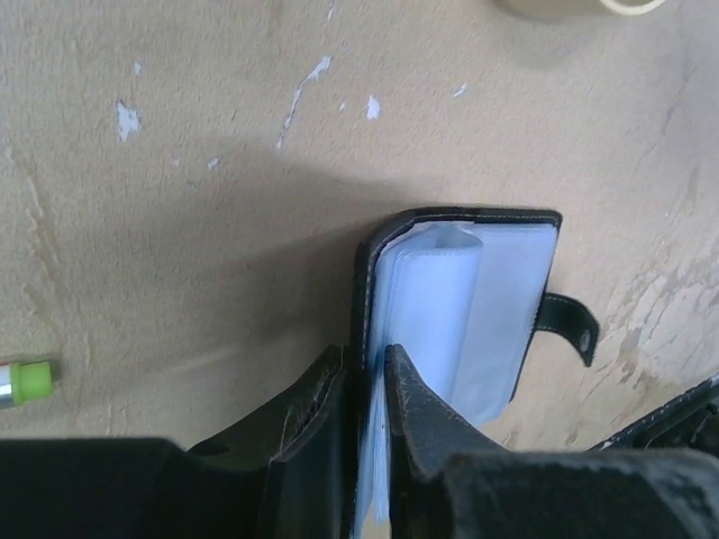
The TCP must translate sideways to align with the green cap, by 0.08 m to the left.
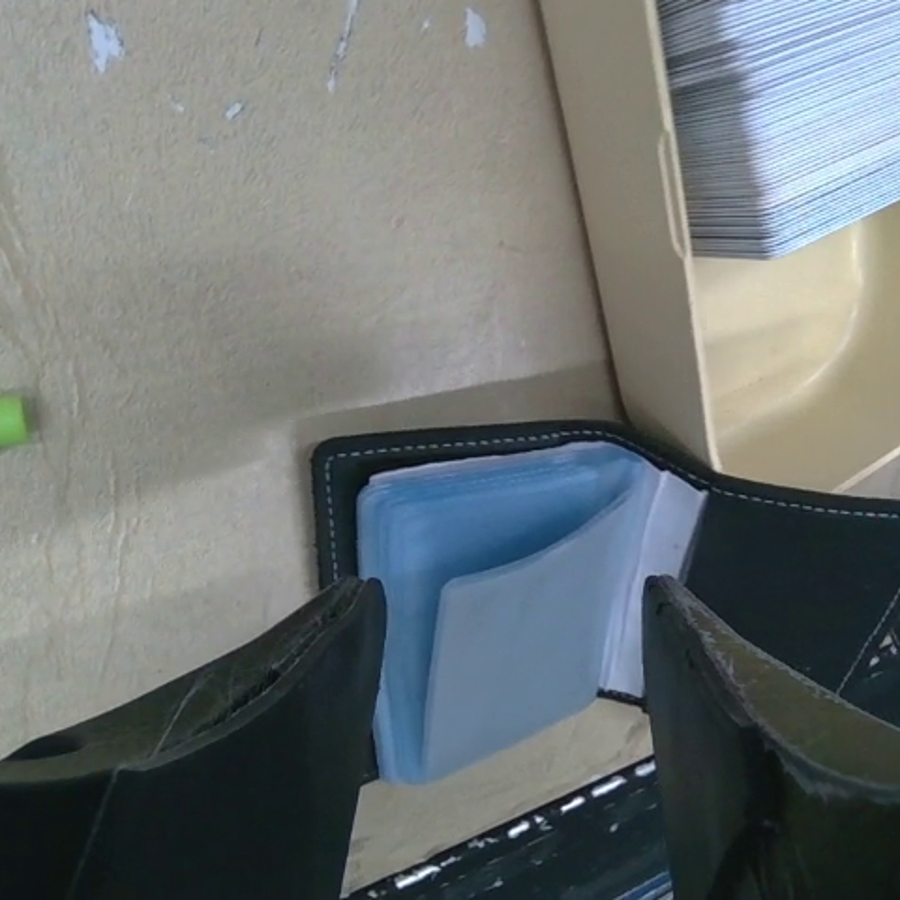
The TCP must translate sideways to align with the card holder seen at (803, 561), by 0.07 m to the right.
